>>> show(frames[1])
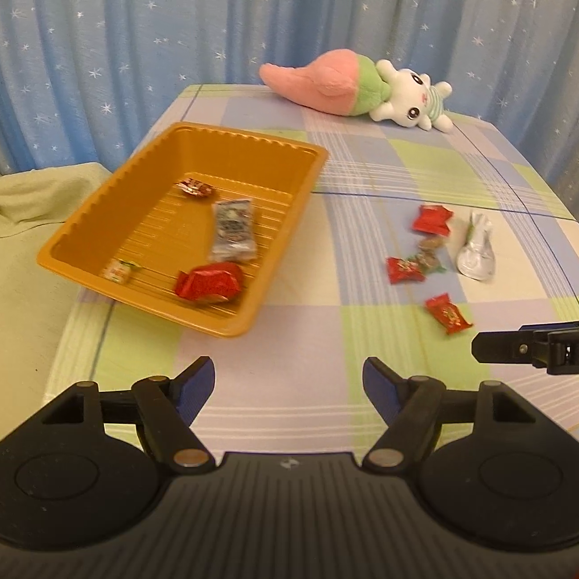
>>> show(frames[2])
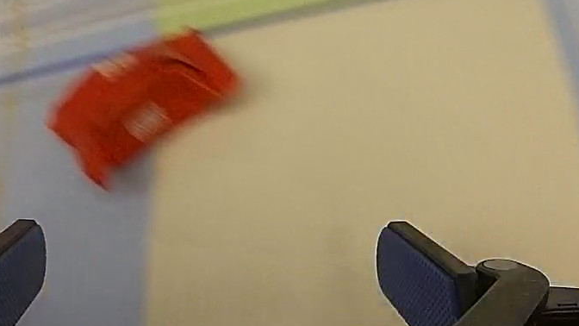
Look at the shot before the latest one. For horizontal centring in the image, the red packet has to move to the left.
